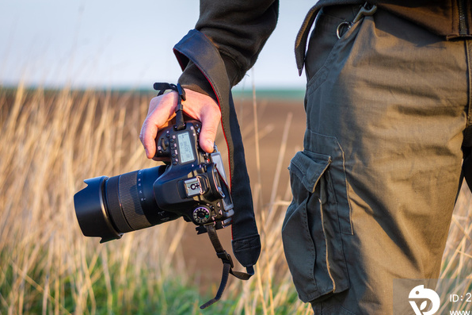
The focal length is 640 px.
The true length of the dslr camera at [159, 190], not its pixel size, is 0.20 m.
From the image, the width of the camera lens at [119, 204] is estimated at 0.08 m.
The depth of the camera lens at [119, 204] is 0.84 m.
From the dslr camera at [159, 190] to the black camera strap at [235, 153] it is 0.11 m.
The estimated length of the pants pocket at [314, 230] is 0.17 m.
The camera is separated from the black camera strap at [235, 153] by 0.84 m.
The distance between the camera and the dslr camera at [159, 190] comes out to 0.80 m.
